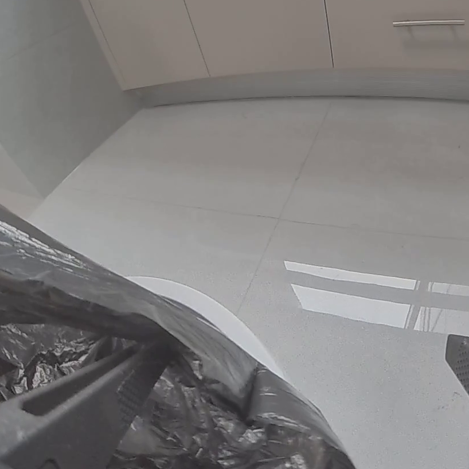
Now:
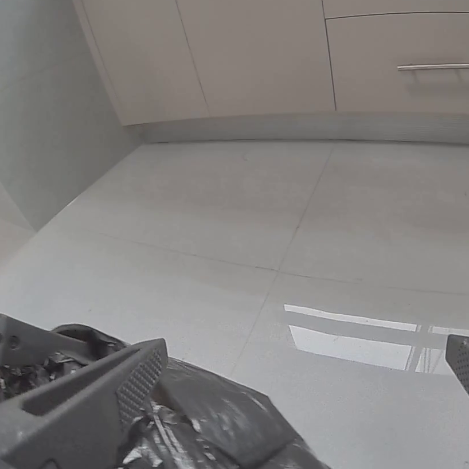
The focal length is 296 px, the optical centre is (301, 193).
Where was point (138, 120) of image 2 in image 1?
[138, 83]
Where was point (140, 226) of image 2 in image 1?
[145, 185]
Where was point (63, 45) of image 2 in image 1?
[60, 14]
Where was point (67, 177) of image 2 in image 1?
[71, 143]
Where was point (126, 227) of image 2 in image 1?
[132, 186]
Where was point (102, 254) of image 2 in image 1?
[110, 213]
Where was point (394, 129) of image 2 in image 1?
[391, 85]
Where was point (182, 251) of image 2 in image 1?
[187, 205]
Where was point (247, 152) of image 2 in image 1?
[247, 111]
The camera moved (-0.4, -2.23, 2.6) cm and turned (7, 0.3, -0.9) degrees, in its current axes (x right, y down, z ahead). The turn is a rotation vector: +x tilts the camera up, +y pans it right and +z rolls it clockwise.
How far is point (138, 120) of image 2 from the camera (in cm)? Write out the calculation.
In image 1: (138, 83)
Lens distortion: too large to triangulate
Depth ≈ 94.3 cm
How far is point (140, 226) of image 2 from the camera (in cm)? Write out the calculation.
In image 1: (145, 185)
Lens distortion: too large to triangulate
Depth ≈ 65.7 cm
